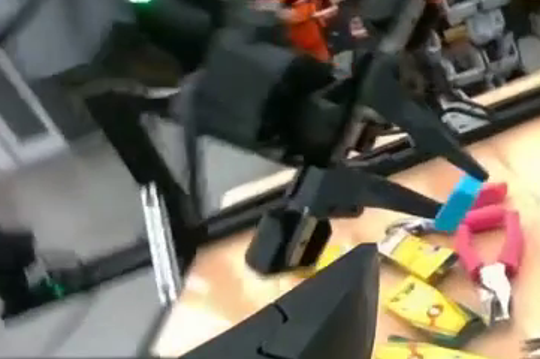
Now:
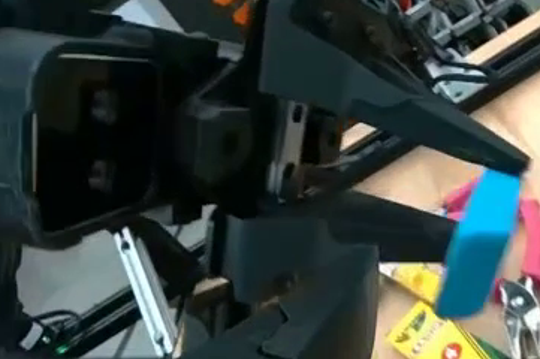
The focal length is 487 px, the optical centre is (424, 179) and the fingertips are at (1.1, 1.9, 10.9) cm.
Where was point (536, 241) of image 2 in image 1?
[512, 240]
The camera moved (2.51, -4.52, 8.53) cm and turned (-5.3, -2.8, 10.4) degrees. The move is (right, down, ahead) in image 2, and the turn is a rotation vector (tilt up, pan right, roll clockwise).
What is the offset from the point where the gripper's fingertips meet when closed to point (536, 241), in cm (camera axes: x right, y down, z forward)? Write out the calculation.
In image 1: (512, 240)
Lens distortion: small
With the camera's turn undone = (512, 240) rotated by (5.3, 2.8, -10.4) degrees = (542, 176)
Disparity in y = 176 - 241 = -65 px
Pixels from centre = 176 - 179 = -3 px
Depth = (focal length * move down - pixels from centre * move ahead) / disparity = (487 * (-4.52) - (-3) * 8.53) / (-65) = (-2201.24 - (-25.59)) / (-65) = -2175.65 / (-65) = 33.5 cm
Right of the camera = (x - centre x) * depth / focal length = (536 - 424) * 33.5 / 487 = 7.7 cm
Down from the camera = (y - centre y) * depth / focal length = (241 - 179) * 33.5 / 487 = 4.3 cm
Offset = (right, down, depth) - fingertips = (7.7, 4.3, 33.5) - (1.1, 1.9, 10.9) = (6.6, 2.4, 22.6) cm
Would the fingertips close on that exact spot? no
